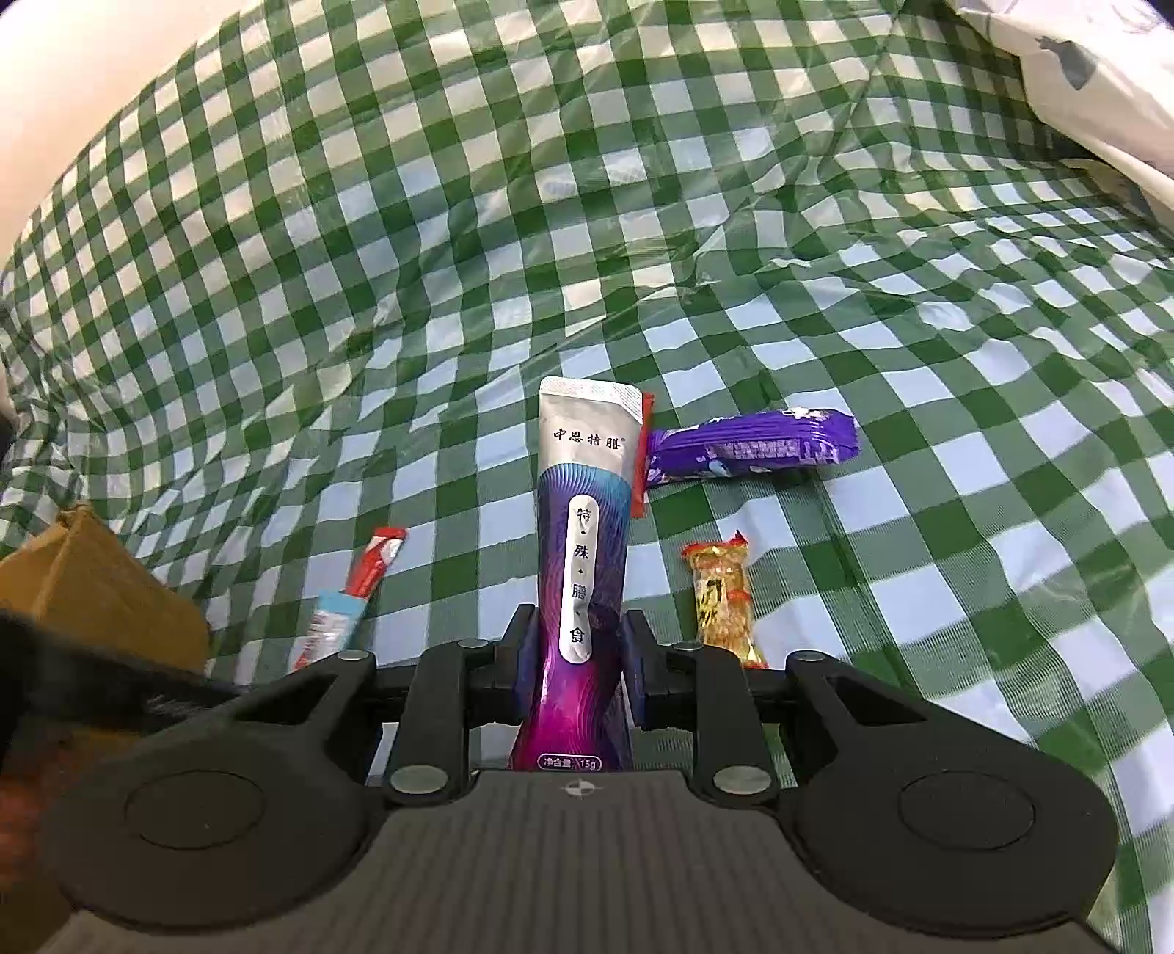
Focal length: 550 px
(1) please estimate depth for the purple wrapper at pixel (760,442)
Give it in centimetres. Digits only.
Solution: 23.2
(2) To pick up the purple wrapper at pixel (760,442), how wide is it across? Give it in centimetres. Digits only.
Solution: 2.6
